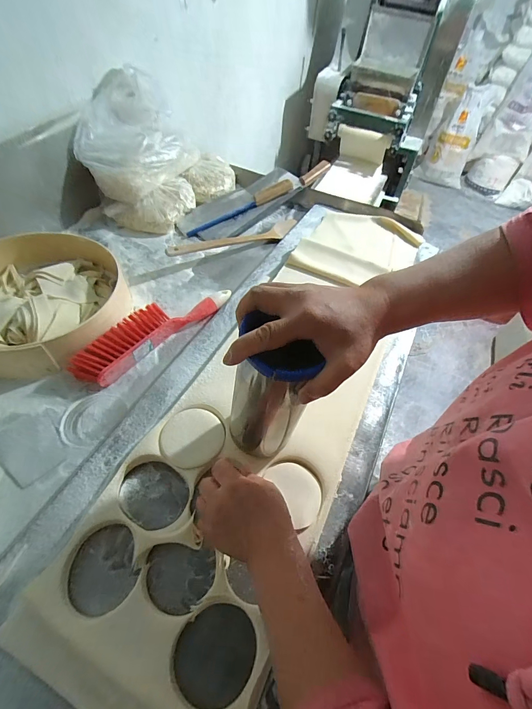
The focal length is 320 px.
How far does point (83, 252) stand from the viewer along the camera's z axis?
0.69 meters

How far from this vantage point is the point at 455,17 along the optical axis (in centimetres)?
150.6

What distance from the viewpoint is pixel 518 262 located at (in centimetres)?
27.3

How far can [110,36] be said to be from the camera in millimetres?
858

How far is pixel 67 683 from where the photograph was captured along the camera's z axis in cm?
30.2

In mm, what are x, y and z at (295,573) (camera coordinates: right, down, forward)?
(27, 196, 276)

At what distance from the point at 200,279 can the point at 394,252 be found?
477 millimetres

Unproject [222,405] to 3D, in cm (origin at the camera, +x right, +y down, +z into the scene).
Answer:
(-6.4, 7.8, 48.1)

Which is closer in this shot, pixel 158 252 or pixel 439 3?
pixel 158 252

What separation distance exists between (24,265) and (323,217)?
2.238ft

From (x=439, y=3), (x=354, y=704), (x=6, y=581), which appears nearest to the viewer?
(x=354, y=704)

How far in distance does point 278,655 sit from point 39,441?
42.7 centimetres

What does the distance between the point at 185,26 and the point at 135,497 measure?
4.215 ft

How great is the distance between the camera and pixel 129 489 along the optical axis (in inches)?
16.50

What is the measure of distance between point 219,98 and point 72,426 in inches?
54.16

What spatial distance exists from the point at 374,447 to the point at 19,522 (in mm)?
490

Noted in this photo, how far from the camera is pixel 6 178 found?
63.7cm

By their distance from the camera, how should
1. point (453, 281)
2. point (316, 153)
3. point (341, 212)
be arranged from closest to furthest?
point (453, 281), point (341, 212), point (316, 153)

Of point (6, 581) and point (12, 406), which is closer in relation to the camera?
point (6, 581)

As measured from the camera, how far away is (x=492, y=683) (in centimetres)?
12.9

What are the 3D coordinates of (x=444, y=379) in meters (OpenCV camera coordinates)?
(0.835, 0.119, 1.462)

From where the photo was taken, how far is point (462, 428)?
260mm
